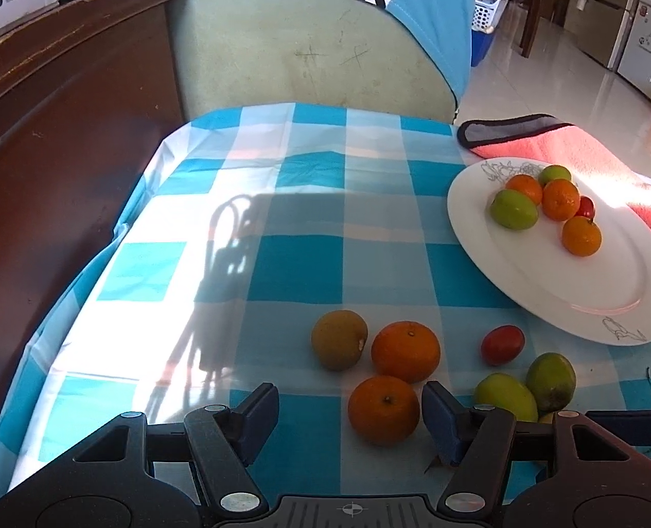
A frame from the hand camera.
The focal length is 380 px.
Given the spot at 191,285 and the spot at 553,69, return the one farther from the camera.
The spot at 553,69.
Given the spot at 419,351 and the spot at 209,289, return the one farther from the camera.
The spot at 209,289.
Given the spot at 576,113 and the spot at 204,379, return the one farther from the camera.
The spot at 576,113.
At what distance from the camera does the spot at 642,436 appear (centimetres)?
Roughly 11.9 cm.
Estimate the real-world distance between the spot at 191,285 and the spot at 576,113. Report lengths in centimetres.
Roughly 170.7 cm.
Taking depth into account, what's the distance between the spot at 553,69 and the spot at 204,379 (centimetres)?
Roughly 239.5 cm.
